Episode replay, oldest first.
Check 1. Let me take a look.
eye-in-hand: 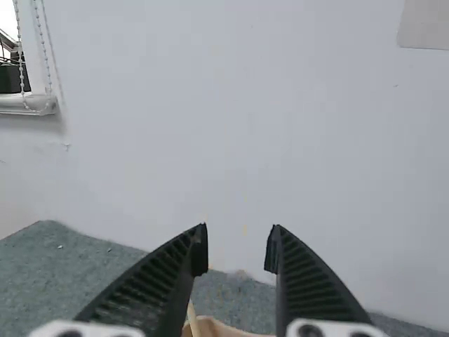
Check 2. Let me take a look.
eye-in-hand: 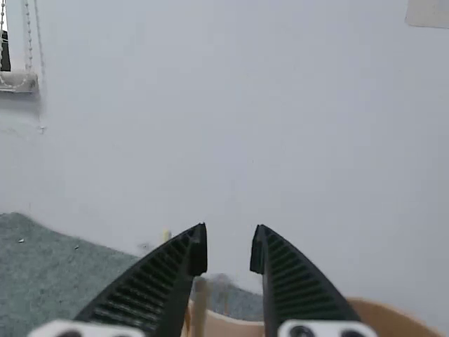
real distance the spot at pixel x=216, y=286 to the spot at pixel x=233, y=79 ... 0.270 metres
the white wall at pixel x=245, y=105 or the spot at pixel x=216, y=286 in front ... the white wall at pixel x=245, y=105
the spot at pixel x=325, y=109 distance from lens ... 0.332 metres
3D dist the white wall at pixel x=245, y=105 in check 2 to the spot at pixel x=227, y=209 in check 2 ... 0.135 metres
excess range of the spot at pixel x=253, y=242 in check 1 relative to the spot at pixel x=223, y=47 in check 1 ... 0.083 metres
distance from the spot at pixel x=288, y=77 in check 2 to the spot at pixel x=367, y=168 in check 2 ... 0.126 metres
